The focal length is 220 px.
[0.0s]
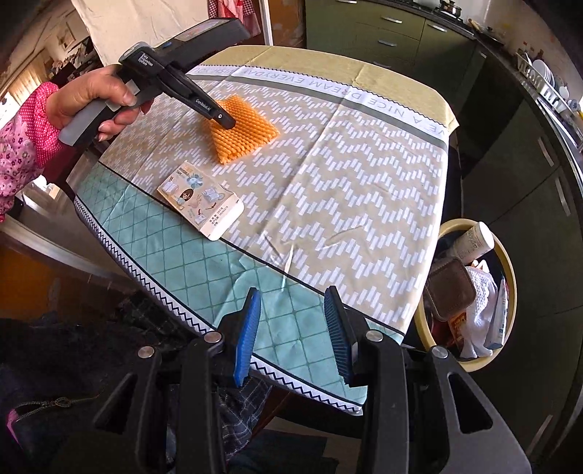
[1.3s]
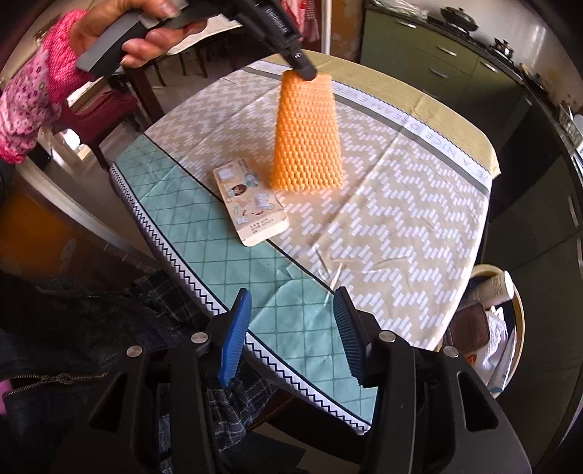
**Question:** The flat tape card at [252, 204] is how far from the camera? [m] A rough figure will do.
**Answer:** 0.25 m

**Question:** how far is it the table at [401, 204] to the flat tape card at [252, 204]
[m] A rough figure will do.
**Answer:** 0.18 m

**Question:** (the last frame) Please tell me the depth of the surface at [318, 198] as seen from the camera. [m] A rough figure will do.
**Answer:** 0.26 m

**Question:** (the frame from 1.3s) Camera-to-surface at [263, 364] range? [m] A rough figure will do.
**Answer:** 0.19 m

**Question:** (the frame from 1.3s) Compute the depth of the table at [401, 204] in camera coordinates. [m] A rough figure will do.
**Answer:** 0.25 m

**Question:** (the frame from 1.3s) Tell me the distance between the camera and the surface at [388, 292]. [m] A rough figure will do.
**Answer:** 0.21 m

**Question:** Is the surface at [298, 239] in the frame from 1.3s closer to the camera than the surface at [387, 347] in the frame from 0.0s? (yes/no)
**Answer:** No

